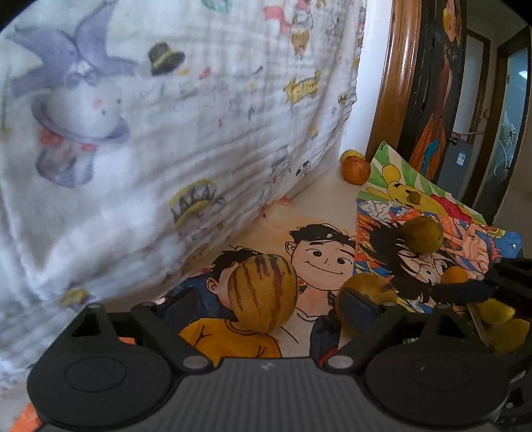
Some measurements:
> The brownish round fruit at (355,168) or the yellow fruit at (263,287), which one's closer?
the yellow fruit
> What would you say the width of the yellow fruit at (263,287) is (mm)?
48 mm
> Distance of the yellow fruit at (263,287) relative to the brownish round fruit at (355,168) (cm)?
40.8 cm
